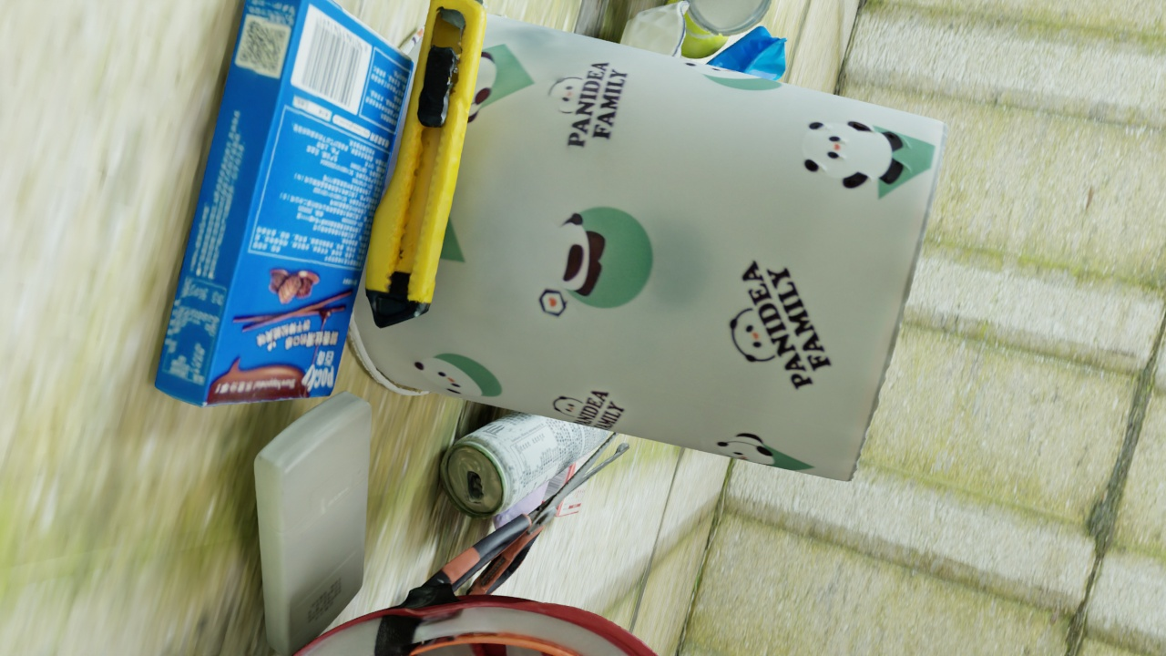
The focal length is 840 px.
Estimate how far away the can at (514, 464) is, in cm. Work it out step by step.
Opposite edges: (463, 512), (596, 428)
Real size ≈ 11.6 cm
Size in pixels = √((596 − 463)² + (512 − 428)²) = 157 px
Distance from the camera = focal length × real size / size in pixels = 840 × 11.6 / 157 = 62.1 cm
